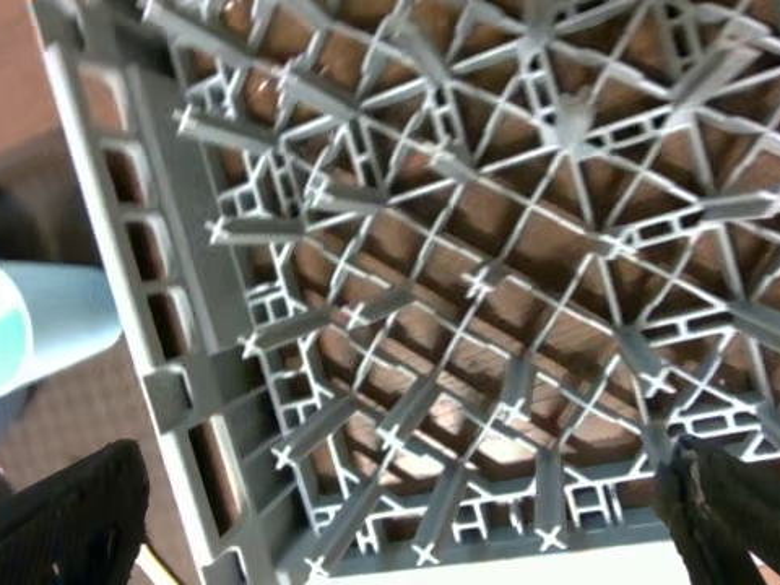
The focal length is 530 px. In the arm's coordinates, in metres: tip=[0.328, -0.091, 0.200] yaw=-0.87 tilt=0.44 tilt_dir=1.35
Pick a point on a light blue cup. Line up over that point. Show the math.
Light blue cup: at (41, 332)
Going straight down, the gripper lands at: (499, 323)
Offset right in the picture ≈ -0.242 m
Offset up in the picture ≈ -0.006 m
Picture right, in the arm's axes = (cos(yaw), sin(yaw)) = (cos(-0.87), sin(-0.87)) = (0.645, -0.764)
Picture up, in the arm's axes = (-sin(yaw), cos(yaw)) = (0.764, 0.645)
Move = offset right × picture right + offset up × picture up = -0.242 × (0.645, -0.764) + (-0.006) × (0.764, 0.645) = (-0.161, 0.181) m
New position = tip + move = (0.328, -0.091) + (-0.161, 0.181) = (0.167, 0.090) m
Distance to move = √((-0.161)² + 0.181²) = 0.242 m
Lined up already (within 0.02 m)? 0.242 ≥ 0.02, so no
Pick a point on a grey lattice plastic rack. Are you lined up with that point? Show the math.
Grey lattice plastic rack: at (330, 127)
Going straight down, the gripper lands at: (499, 323)
Offset right in the picture ≈ -0.096 m
Offset up in the picture ≈ 0.110 m
Picture right, in the arm's axes = (cos(yaw), sin(yaw)) = (cos(-0.87), sin(-0.87)) = (0.645, -0.764)
Picture up, in the arm's axes = (-sin(yaw), cos(yaw)) = (0.764, 0.645)
Move = offset right × picture right + offset up × picture up = -0.096 × (0.645, -0.764) + 0.110 × (0.764, 0.645) = (0.022, 0.144) m
New position = tip + move = (0.328, -0.091) + (0.022, 0.144) = (0.350, 0.053) m
Distance to move = √(0.022² + 0.144²) = 0.146 m
Lined up (within 0.02 m)? 0.146 ≥ 0.02, so no
